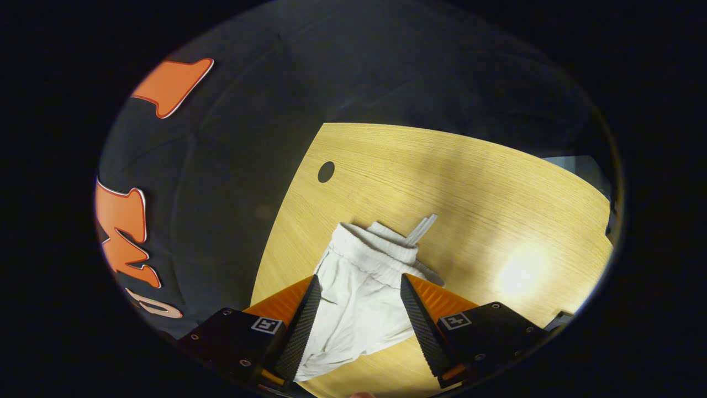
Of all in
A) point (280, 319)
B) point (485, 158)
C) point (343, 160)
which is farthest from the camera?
point (343, 160)

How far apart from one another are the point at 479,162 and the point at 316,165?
348mm

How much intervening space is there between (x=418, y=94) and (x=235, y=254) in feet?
2.530

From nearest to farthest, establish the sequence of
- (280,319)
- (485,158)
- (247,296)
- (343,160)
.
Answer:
(280,319), (485,158), (343,160), (247,296)

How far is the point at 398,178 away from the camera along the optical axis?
25.3cm

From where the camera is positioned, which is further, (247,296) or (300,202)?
(247,296)

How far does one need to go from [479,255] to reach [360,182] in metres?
0.223

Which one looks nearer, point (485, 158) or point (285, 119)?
point (485, 158)

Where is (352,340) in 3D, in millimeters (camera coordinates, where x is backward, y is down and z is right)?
(-215, 216, 4)

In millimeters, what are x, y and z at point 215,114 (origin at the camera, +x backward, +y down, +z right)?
(-251, -251, -294)

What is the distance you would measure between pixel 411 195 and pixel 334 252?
150 mm

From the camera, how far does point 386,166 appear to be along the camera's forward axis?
0.891 feet

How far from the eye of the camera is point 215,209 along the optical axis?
37.3 centimetres

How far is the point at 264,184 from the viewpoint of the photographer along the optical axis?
434 millimetres

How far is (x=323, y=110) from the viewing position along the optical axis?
40.8 centimetres

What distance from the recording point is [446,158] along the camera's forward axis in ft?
0.675

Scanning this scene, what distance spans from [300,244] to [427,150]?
0.326 metres

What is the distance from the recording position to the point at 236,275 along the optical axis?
1.686 feet

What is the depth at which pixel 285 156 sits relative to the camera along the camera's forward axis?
0.436 metres

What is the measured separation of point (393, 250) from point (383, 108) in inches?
17.84

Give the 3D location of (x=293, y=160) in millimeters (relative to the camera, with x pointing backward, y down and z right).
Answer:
(-454, -172, -153)

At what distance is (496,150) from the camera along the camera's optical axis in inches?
6.14

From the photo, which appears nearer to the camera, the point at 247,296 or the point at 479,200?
the point at 479,200
